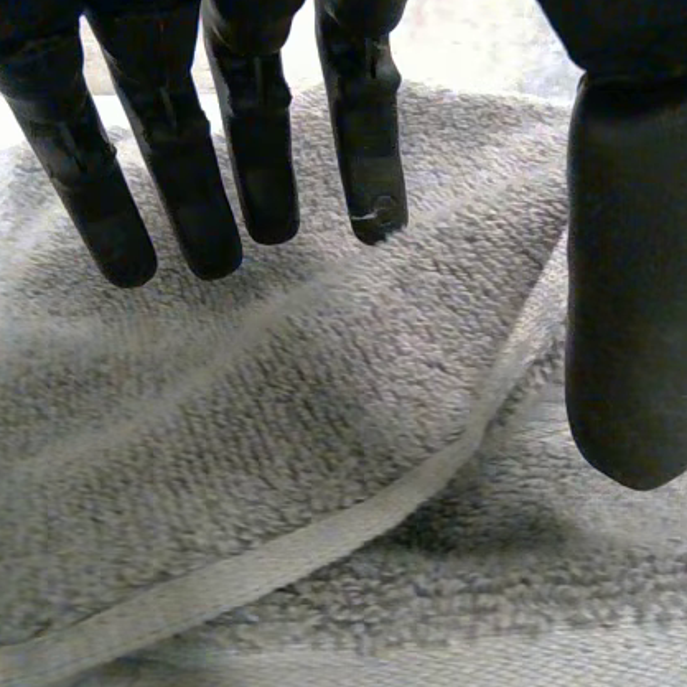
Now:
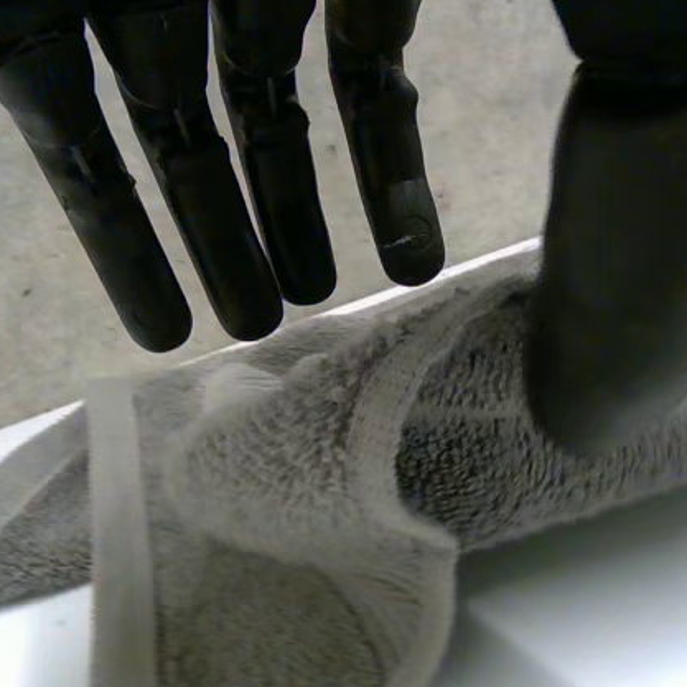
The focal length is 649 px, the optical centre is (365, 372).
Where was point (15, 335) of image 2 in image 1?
out of view
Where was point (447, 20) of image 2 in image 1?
out of view
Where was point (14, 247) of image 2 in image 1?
out of view
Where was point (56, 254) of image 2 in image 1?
out of view
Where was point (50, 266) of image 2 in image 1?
out of view
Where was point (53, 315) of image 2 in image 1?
out of view
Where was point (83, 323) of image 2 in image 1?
out of view
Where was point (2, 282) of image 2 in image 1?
out of view
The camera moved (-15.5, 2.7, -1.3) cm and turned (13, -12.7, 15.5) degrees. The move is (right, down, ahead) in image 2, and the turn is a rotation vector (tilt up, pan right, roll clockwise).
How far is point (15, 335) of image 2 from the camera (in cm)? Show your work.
In image 1: out of view, so can't triangulate
Depth by eye ~ 53.1 cm
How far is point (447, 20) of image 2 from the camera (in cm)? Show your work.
In image 1: out of view, so can't triangulate
Depth by eye ~ 68.4 cm
